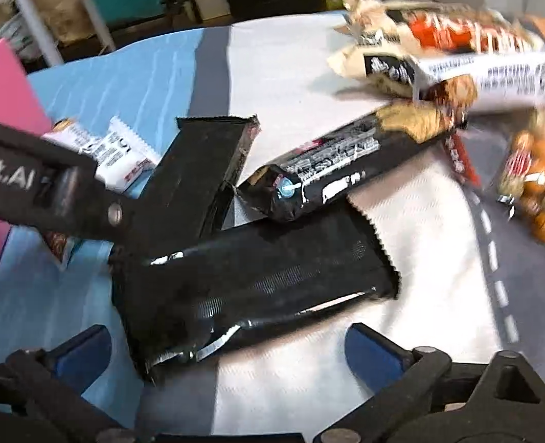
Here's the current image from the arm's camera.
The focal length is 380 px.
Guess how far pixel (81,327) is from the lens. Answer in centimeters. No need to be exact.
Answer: Roughly 17 centimeters.
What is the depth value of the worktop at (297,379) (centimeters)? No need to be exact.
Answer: Roughly 14 centimeters.
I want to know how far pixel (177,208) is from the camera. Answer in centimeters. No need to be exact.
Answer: Roughly 20 centimeters.
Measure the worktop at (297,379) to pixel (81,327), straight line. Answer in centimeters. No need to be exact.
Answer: Roughly 11 centimeters.
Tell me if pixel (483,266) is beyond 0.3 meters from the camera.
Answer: No.
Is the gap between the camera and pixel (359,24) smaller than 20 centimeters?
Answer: No.
